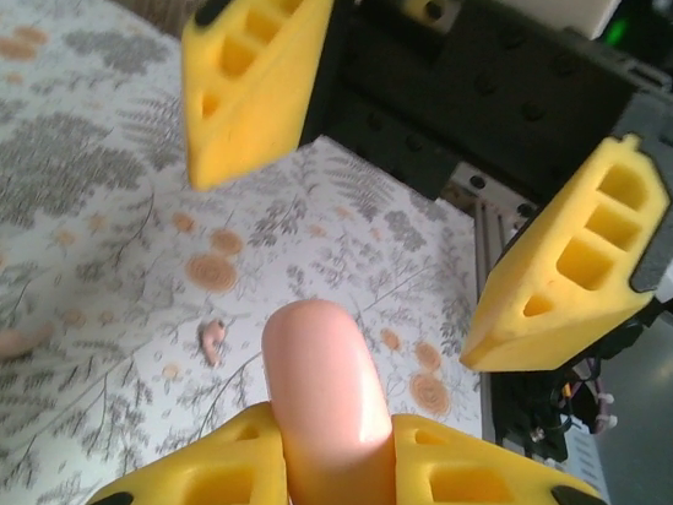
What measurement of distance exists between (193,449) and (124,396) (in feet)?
0.749

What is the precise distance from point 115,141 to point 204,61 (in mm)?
358

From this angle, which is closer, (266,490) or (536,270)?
(266,490)

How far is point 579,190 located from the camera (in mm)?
110

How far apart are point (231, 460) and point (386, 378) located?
1.060 ft

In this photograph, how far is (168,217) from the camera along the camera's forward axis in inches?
15.44

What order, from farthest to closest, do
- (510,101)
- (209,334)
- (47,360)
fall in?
(209,334), (47,360), (510,101)

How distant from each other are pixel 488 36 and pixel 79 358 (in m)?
0.268

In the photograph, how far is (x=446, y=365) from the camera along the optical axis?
0.427 m

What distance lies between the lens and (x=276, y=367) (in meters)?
0.083

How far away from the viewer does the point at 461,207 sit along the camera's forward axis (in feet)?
2.348

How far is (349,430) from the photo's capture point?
76mm

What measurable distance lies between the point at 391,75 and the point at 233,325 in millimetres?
237

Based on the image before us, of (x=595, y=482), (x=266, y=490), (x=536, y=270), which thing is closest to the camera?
(x=266, y=490)

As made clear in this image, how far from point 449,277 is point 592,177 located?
432 millimetres

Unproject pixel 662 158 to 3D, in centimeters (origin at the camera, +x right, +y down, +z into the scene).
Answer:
(7.8, -2.2, 11.4)

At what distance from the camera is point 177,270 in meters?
0.358

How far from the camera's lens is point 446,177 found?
6.58 inches

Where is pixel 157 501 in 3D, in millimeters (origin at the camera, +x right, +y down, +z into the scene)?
(-23, 32, 61)

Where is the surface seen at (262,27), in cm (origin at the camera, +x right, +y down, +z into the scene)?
(-1.9, -5.8, 12.3)

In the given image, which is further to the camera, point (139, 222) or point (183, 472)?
point (139, 222)

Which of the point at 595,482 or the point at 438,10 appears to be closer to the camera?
the point at 438,10

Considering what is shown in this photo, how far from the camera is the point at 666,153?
4.53 inches
